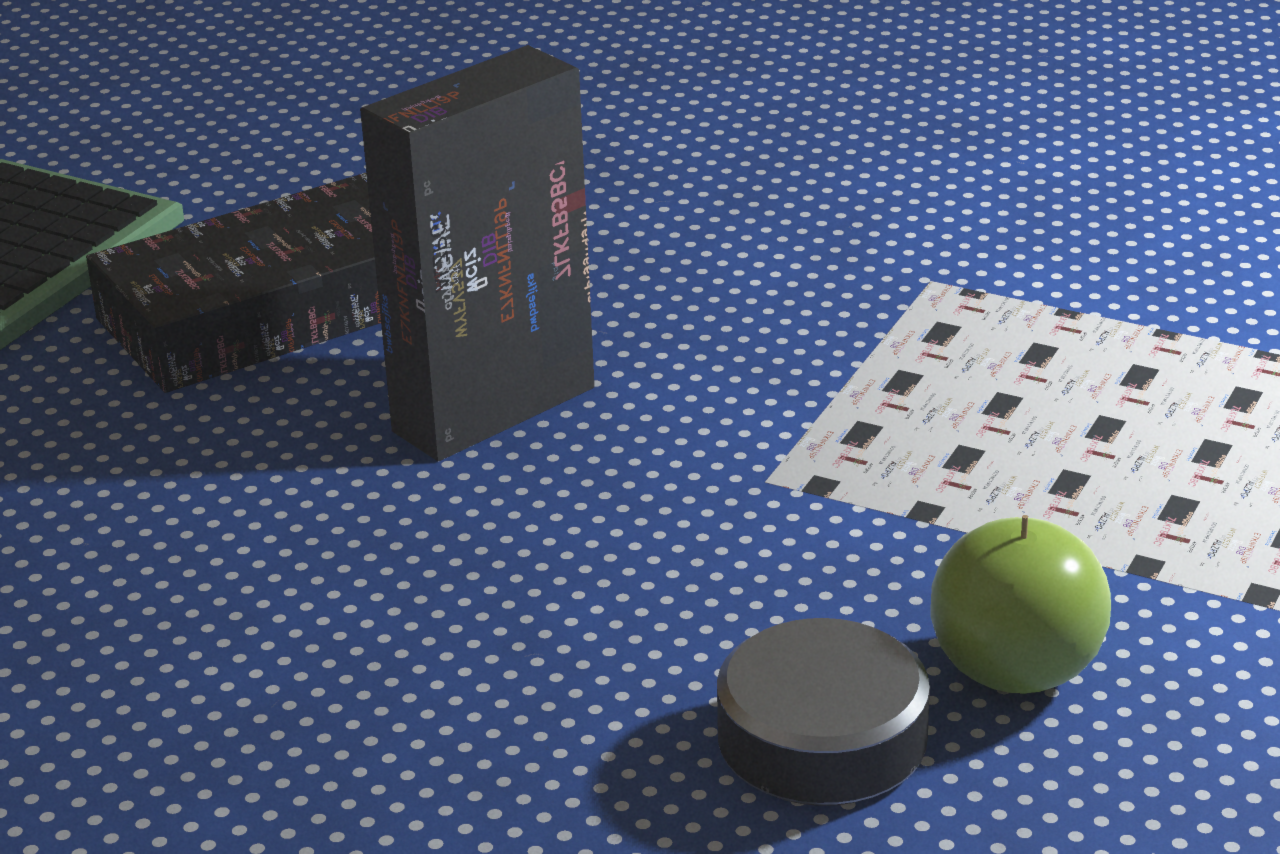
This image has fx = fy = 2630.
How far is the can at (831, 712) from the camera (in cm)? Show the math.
Real span: about 8.3 cm
Edges: (717, 712), (928, 712)
Span in the image = 928 - 717 = 211 px
Distance from the camera = focal length * real span / span in the image = 2630 * 8.3 / 211 = 103.5 cm
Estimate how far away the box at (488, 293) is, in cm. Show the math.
Real span: about 17.9 cm
Edges: (467, 68), (502, 430)
Span in the image = sqrt((502 - 467)^2 + (430 - 68)^2) = 364 px
Distance from the camera = focal length * real span / span in the image = 2630 * 17.9 / 364 = 129.3 cm
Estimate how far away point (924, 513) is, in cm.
120.7
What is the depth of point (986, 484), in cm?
122.5
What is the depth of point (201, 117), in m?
1.588
